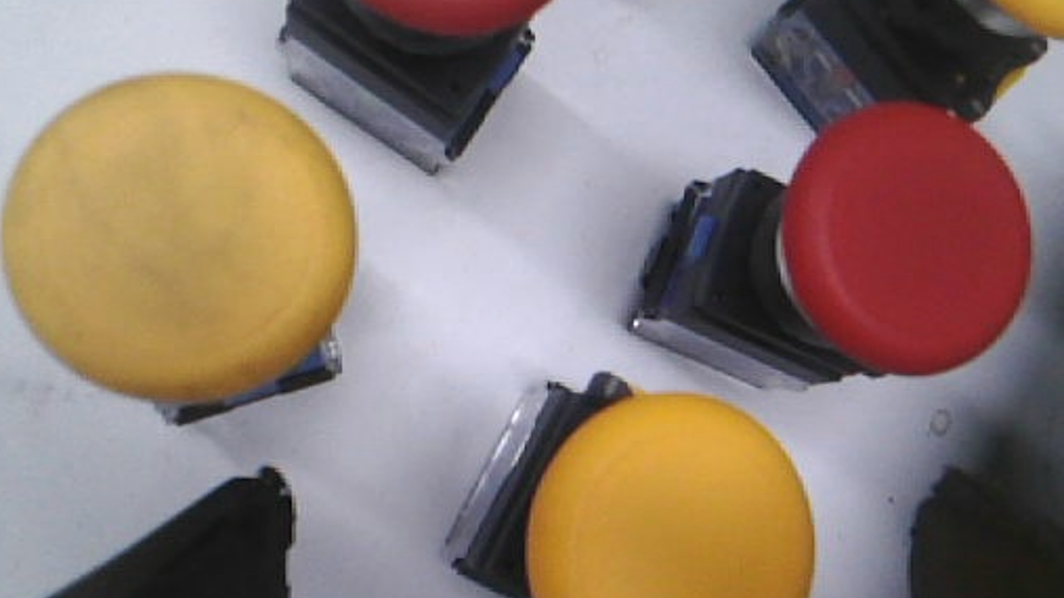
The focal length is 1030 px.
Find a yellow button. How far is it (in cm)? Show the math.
Pixel: (179, 215)
Endpoints: (178, 74), (178, 401)
Apparent span = 401 - 74 = 327 px
Actual span: about 3.8 cm
Depth = focal length * actual span / apparent span = 1030 * 3.8 / 327 = 12.0 cm
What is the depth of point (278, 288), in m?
0.120
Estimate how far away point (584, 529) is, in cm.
12.8
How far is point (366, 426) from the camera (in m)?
0.193
